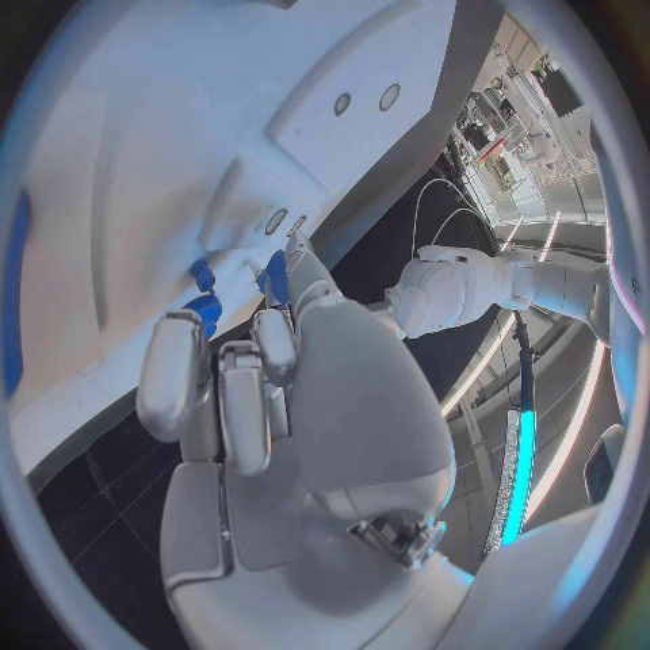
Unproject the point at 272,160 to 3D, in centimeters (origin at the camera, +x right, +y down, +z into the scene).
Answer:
(-2.8, -8.1, 9.2)

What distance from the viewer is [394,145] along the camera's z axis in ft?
0.593

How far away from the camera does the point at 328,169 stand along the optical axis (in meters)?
0.131

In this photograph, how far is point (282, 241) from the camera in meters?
0.176

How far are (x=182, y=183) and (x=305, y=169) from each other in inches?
3.43

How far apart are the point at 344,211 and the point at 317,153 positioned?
18.1 centimetres

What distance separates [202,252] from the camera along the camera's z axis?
108 mm

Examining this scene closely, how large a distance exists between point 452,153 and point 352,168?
0.578 m

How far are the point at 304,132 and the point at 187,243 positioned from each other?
0.087 metres

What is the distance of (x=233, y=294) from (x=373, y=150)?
0.204 m

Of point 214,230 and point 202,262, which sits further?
point 202,262

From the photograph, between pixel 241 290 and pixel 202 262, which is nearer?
pixel 202 262

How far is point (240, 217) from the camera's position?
10.3cm

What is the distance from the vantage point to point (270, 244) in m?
0.163

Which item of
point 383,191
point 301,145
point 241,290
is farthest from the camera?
point 383,191

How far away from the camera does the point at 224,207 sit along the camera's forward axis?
0.283 ft

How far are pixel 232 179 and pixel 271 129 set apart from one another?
0.030 m

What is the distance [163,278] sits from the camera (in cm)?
9.1

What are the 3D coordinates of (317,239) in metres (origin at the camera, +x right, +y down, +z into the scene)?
(-0.002, -0.111, 0.284)

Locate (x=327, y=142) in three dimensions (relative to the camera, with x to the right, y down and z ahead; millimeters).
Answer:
(6, -99, 100)

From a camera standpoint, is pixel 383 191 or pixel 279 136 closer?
pixel 279 136

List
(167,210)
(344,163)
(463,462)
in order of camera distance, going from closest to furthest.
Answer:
(167,210) < (344,163) < (463,462)

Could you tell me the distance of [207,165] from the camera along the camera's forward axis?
0.065 metres
